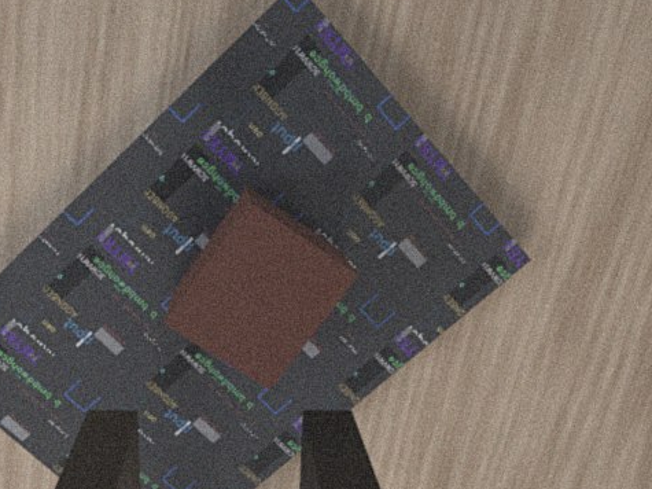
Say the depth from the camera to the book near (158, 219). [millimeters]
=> 235 mm
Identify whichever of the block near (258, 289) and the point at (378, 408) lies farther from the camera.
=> the point at (378, 408)
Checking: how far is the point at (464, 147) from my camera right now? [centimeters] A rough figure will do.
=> 26 cm
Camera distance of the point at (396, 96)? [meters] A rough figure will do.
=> 0.25 m
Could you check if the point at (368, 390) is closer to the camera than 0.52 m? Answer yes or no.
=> yes
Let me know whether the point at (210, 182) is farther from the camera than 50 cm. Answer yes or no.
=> no
